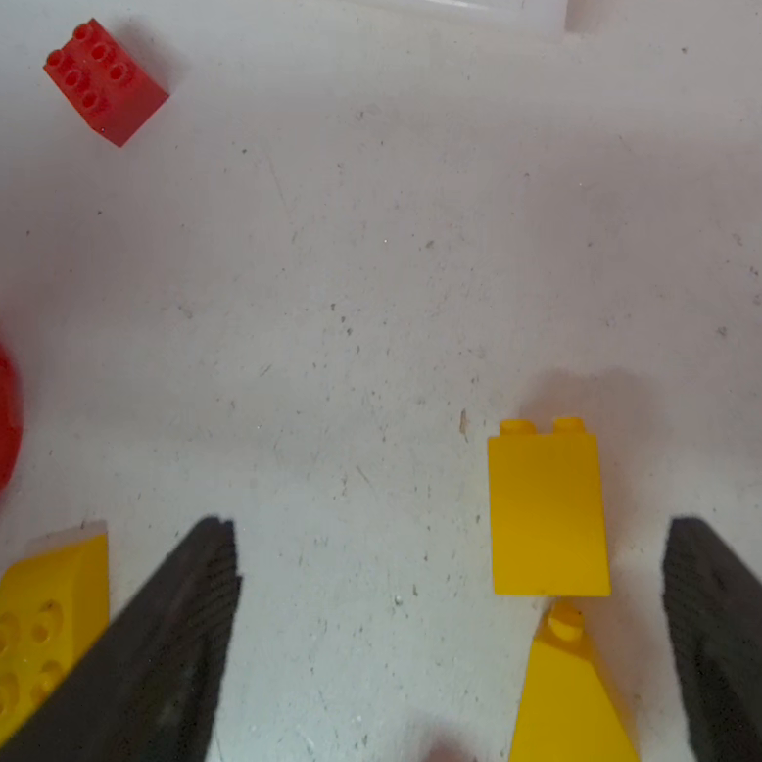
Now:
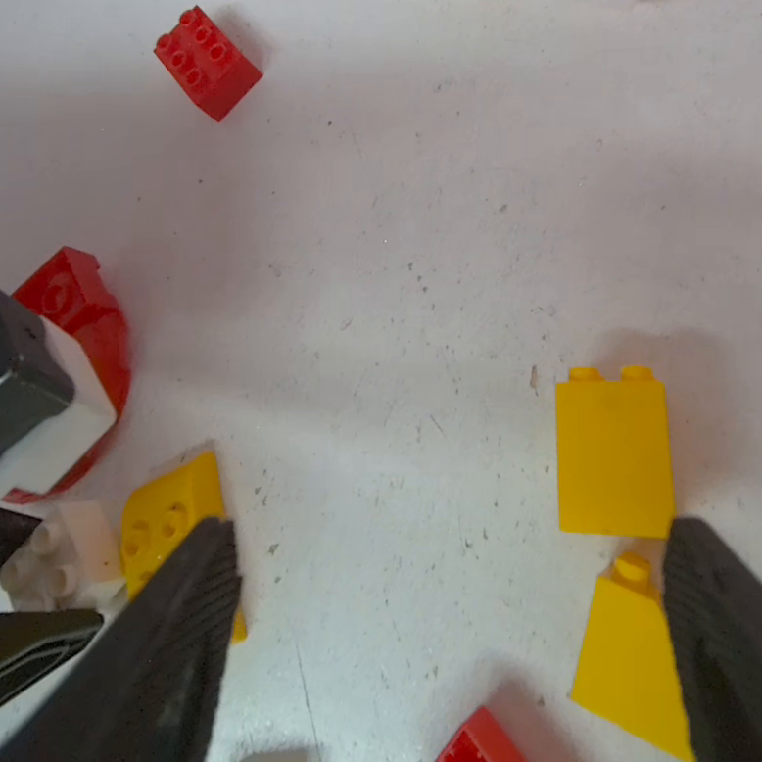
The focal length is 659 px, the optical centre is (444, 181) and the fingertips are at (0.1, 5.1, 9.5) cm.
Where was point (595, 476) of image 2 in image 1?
[527, 531]
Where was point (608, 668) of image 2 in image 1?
[545, 733]
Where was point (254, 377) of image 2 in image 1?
[162, 429]
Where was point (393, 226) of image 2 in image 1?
[314, 263]
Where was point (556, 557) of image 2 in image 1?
[489, 612]
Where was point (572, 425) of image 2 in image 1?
[504, 478]
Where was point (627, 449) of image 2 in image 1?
[561, 504]
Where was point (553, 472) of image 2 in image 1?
[485, 523]
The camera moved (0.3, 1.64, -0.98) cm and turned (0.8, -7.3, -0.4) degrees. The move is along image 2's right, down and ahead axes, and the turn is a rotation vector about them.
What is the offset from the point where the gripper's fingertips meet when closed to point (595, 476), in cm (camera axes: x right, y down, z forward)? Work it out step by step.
In image 1: (527, 531)
Lens distortion: small
Corrected for the turn = (527, 531) rotated by (-0.8, 7.3, 0.4) degrees = (613, 553)
Parallax in y = 553 − 476 = 77 px
Pixels from centre = 553 − 181 = 372 px
Depth = (focal length × move down − pixels from centre × move ahead) / parallax = (659 × 1.64 − 372 × (-0.98)) / 77 = (1080.76 − (-364.56)) / 77 = 1445.32 / 77 = 18.8 cm
Right of the camera ≈ 4.3 cm
Down from the camera ≈ 7.8 cm
From the fingertips = (right, down, depth) − fingertips = (4.3, 7.8, 18.8) − (0.1, 5.1, 9.5) = (4.2, 2.7, 9.3) cm
Between the fingers? no
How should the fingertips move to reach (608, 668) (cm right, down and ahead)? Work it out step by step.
In image 1: (545, 733)
Lens distortion: small
Corrected for the turn = (545, 733) rotated by (-0.8, 7.3, 0.4) degrees = (631, 766)
Parallax in y = 766 − 668 = 98 px
Pixels from centre = 766 − 181 = 585 px
Depth = (focal length × move down − pixels from centre × move ahead) / parallax = (659 × 1.64 − 585 × (-0.98)) / 98 = (1080.76 − (-573.3)) / 98 = 1654.06 / 98 = 16.9 cm
Right of the camera ≈ 4.2 cm
Down from the camera ≈ 11.7 cm
From the fingertips = (right, down, depth) − fingertips = (4.2, 11.7, 16.9) − (0.1, 5.1, 9.5) = (4.1, 6.6, 7.4) cm
Between the fingers? no
